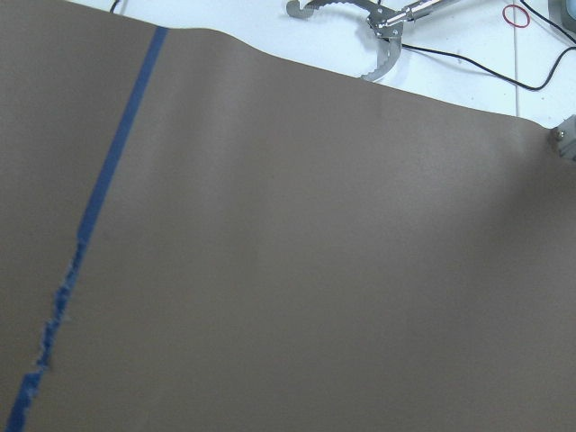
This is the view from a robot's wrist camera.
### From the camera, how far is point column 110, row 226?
29.8 cm

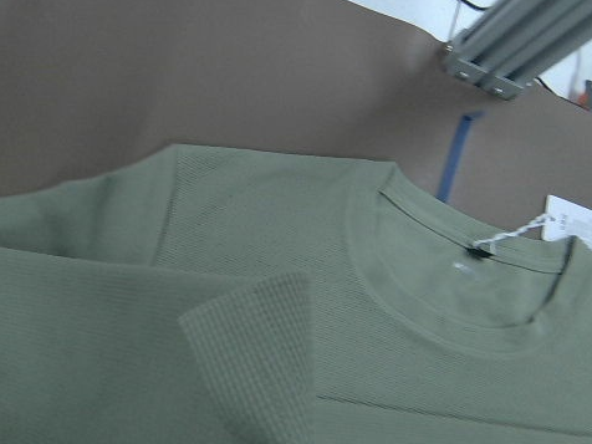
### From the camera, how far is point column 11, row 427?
32.2 cm

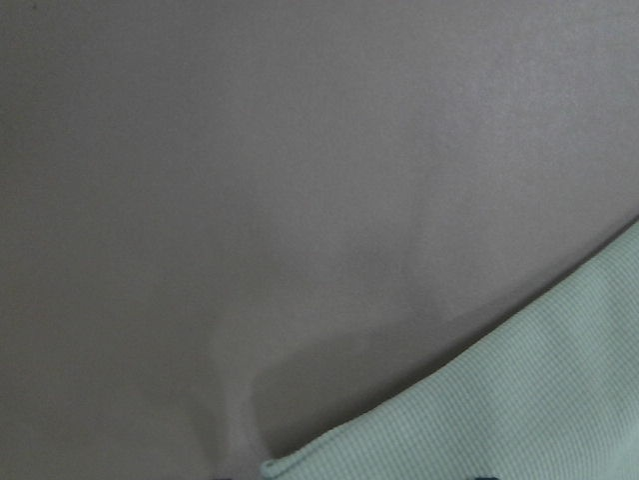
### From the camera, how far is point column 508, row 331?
17.7 cm

